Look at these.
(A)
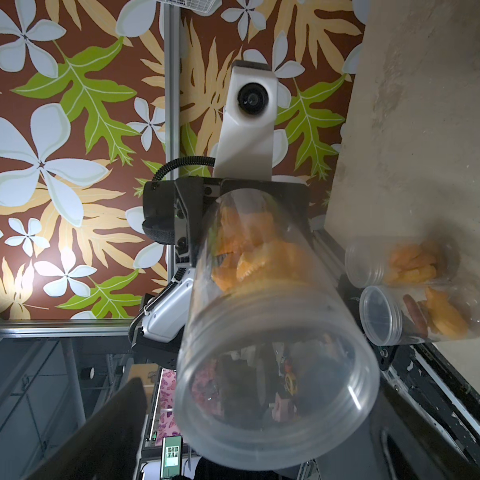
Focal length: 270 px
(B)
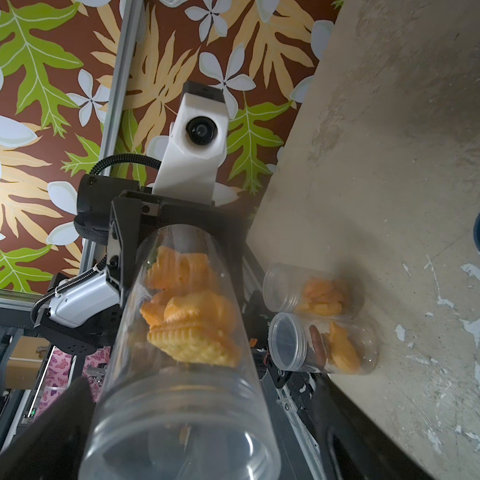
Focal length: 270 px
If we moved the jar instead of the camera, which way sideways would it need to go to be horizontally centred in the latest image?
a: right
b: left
b
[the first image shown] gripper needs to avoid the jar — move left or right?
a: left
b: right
a
